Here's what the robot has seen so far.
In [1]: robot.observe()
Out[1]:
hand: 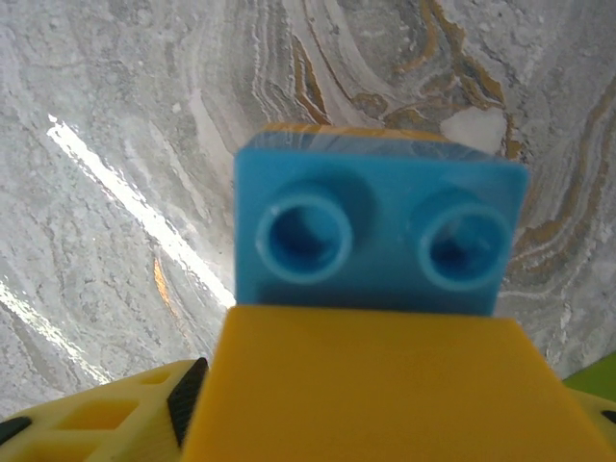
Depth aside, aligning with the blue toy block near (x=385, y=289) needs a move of 1.3 centimeters right and 3.2 centimeters up.
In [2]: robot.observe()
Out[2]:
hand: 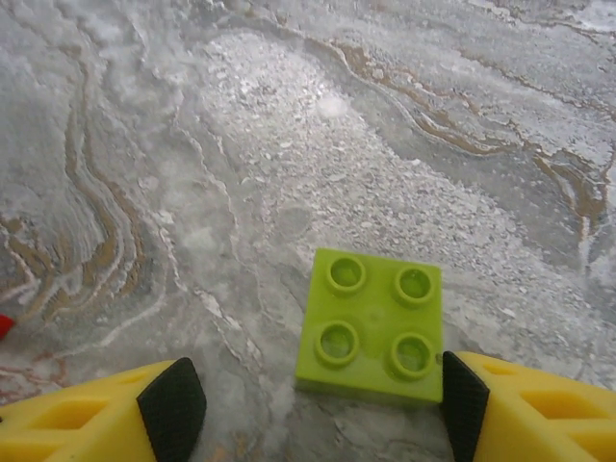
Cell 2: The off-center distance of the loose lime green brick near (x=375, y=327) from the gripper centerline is 1.4 centimeters right.
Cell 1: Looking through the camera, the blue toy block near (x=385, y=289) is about 7.0 centimeters away.
